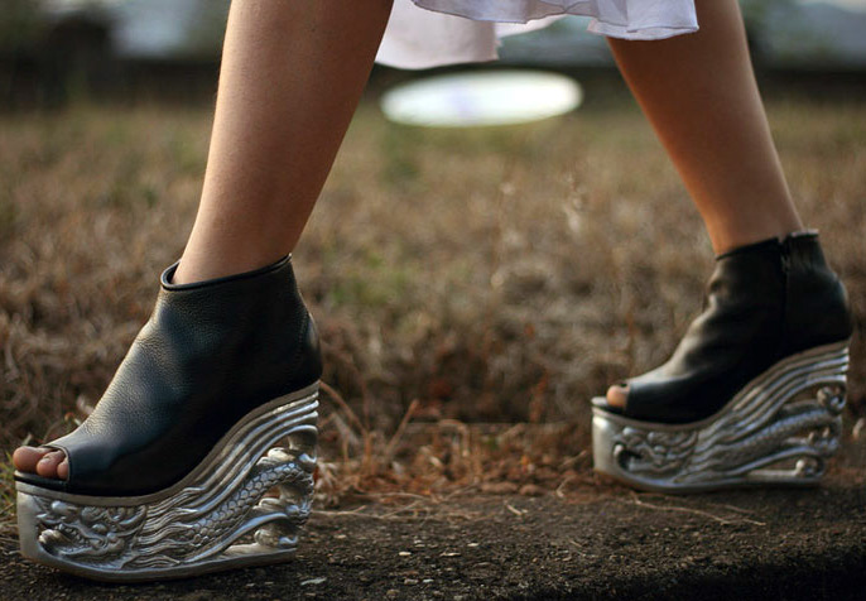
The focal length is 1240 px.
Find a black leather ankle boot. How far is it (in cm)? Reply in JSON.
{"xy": [189, 438], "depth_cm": 87.5}
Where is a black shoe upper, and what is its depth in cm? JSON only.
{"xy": [192, 380], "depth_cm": 87.3}
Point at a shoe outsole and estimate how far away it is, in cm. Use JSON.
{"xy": [191, 508], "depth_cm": 88.4}
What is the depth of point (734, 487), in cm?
111.7
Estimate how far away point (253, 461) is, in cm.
89.9
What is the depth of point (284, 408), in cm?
90.6
